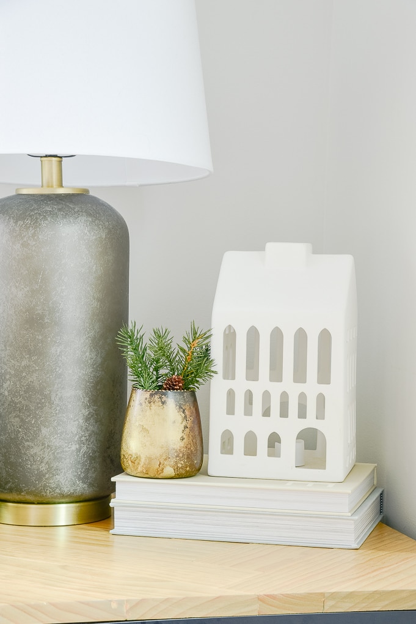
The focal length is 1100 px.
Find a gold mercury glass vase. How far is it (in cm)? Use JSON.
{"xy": [162, 434], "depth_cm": 114.3}
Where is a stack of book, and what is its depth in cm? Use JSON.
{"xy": [250, 508], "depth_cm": 112.9}
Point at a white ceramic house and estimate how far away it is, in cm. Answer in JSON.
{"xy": [284, 364], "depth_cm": 117.5}
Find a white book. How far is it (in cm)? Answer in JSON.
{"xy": [247, 523], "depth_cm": 113.4}
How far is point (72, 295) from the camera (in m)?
1.177
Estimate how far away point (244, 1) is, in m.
1.453
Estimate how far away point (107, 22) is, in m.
1.115
